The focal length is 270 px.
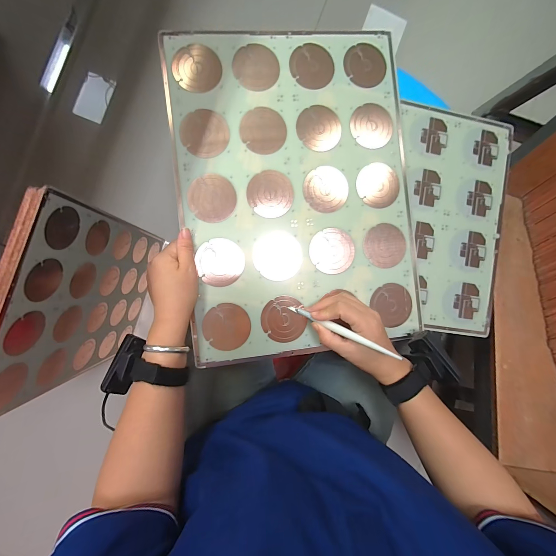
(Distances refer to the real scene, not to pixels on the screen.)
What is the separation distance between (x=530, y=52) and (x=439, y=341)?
166.3 cm

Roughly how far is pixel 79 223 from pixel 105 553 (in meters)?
0.406

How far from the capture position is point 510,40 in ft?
4.512

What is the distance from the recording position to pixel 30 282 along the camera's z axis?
1.191ft

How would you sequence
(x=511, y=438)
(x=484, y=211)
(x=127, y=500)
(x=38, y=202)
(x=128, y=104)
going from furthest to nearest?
(x=128, y=104) > (x=511, y=438) > (x=484, y=211) > (x=38, y=202) > (x=127, y=500)

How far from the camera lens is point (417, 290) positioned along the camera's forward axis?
398 mm

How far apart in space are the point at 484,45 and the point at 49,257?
7.241 feet

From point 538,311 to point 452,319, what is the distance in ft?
1.083

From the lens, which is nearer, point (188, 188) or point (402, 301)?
point (188, 188)

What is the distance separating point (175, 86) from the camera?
1.168 ft

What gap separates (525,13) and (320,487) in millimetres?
2097

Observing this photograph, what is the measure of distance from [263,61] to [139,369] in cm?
43.4

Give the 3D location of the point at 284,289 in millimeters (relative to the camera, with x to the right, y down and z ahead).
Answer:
(9, 17, 378)

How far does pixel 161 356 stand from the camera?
31.8cm

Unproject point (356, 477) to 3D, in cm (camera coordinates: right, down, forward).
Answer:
(7.1, 18.1, 24.4)

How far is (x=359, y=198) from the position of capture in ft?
1.277

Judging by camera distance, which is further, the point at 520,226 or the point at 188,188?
the point at 520,226

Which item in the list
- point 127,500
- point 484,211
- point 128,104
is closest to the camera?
point 127,500

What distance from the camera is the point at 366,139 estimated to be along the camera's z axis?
0.389 metres

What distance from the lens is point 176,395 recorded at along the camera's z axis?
32.3 cm

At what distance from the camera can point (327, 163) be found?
0.384m

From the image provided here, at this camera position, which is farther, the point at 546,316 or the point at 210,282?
the point at 546,316

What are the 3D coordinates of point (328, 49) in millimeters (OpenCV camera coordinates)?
(72, -325, 382)
